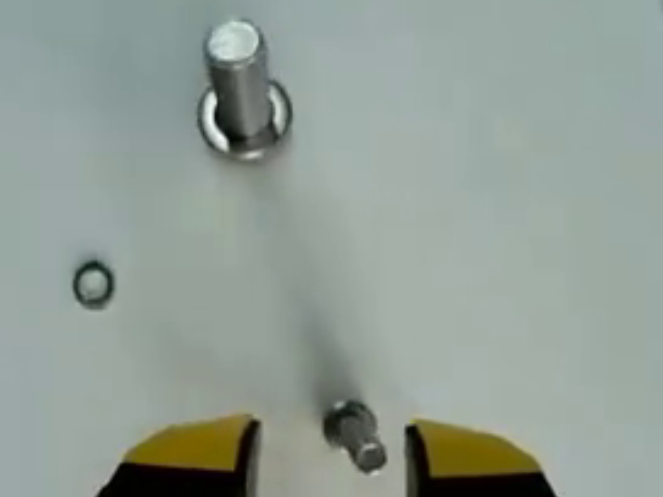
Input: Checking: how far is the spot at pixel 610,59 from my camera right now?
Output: Looks like 225 mm.
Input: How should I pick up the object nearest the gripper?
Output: Centre the jaws around its shaft and close them gently so it doesn't tip over.
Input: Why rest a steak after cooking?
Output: Resting lets the juices settle back into the meat, so fewer run out when it is cut.
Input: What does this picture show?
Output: Two metal bolts standing on their heads and a small metal ring rest on a pale surface, with a gripper's two fingers at the bottom edge.
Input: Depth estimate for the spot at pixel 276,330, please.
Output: Approximately 189 mm.
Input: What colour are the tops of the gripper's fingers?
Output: The tops of the fingers are yellow, with black below.
